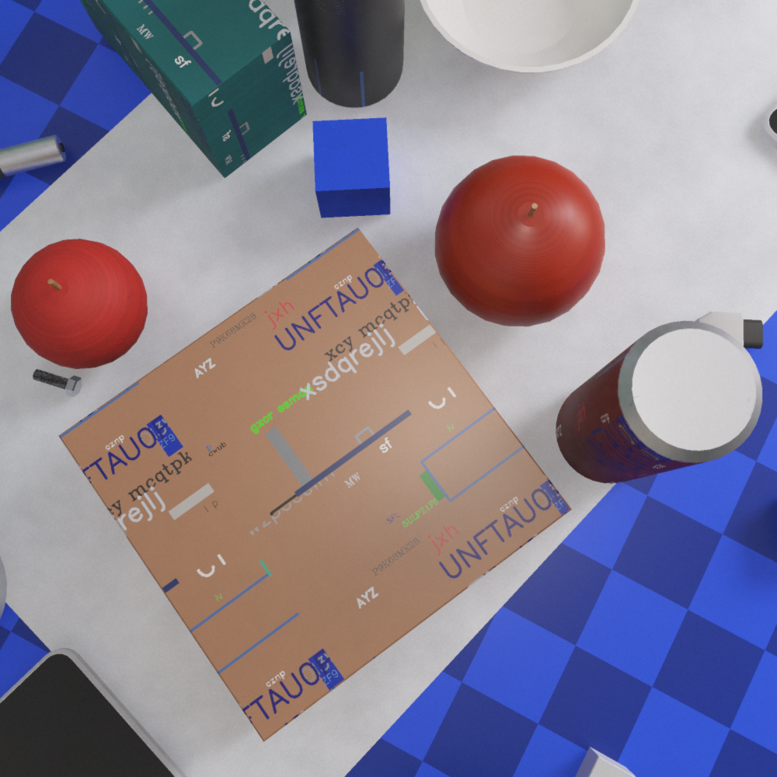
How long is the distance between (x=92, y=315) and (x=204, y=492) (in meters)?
0.099

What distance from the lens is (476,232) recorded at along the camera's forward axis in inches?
15.70

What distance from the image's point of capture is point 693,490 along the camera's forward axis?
0.449 meters

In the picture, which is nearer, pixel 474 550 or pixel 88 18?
pixel 474 550

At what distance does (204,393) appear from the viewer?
0.399m

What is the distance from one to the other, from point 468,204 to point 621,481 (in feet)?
0.495

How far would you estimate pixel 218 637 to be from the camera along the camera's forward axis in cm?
38.1

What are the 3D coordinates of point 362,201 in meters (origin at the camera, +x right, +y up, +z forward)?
(-0.013, 0.096, 0.453)

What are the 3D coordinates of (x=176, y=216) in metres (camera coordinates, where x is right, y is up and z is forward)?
(-0.113, 0.092, 0.474)

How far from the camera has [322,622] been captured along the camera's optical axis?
1.254 feet

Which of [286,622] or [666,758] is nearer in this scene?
[286,622]

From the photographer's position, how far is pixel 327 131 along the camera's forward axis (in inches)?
17.40

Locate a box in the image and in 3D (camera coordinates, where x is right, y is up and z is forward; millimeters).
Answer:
(312, 480), at (-34, -41, 393)

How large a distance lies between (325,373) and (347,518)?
0.216 ft

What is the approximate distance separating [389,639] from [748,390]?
17.9cm

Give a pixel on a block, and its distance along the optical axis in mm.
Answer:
(351, 167), 439 mm

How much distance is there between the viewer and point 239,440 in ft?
1.298

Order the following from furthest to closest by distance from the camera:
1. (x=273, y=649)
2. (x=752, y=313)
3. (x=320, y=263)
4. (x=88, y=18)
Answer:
(x=88, y=18) > (x=752, y=313) > (x=320, y=263) > (x=273, y=649)

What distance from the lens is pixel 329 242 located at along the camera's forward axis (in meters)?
0.471
